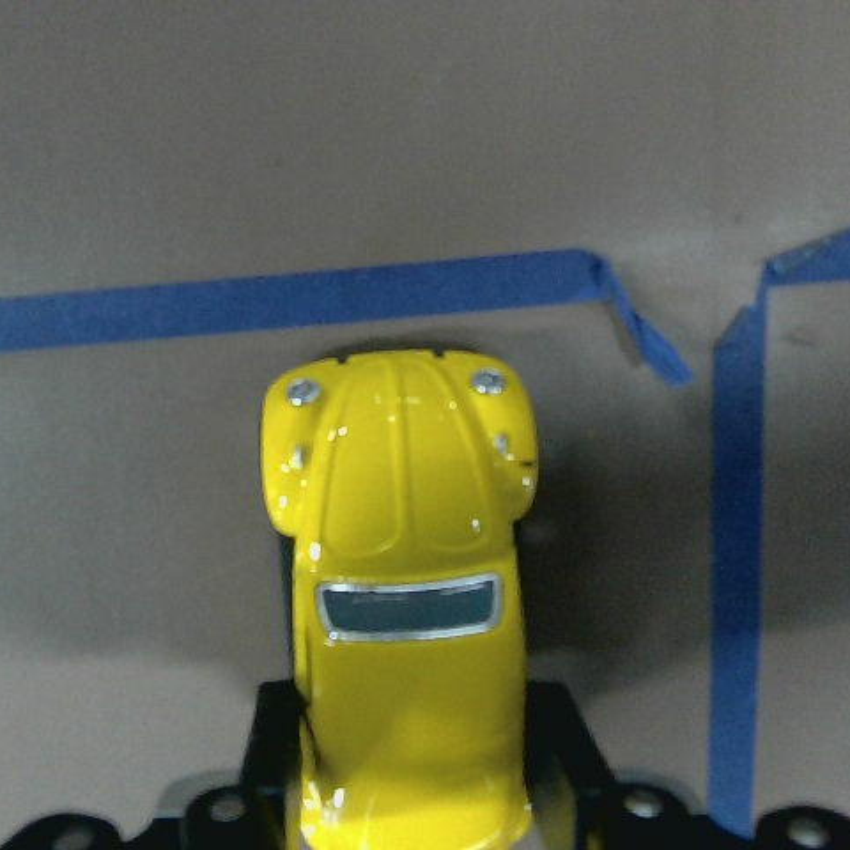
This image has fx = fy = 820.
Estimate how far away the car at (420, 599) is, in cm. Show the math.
True span ≈ 3.8 cm
Opposite edges: (291, 599), (521, 599)
Apparent span = 521 - 291 = 230 px
Depth = focal length · true span / apparent span = 820 · 3.8 / 230 = 13.5 cm
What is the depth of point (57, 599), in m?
0.168
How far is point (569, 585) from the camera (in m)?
0.169
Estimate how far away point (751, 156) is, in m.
0.150
